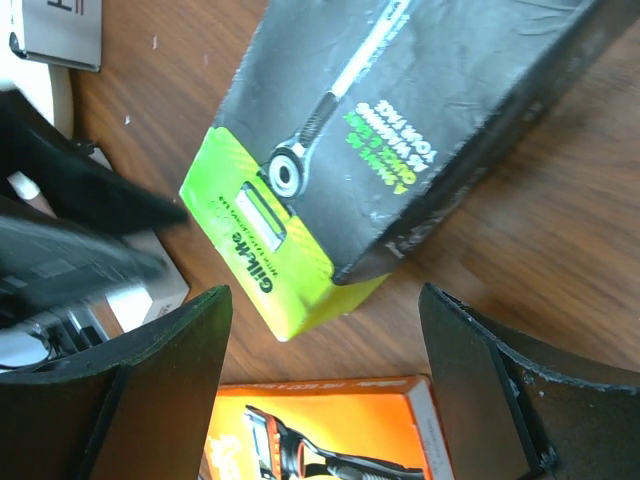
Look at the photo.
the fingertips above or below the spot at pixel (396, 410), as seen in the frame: Above.
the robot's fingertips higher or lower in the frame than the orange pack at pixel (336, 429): Higher.
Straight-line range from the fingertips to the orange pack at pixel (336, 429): 0.095 meters.
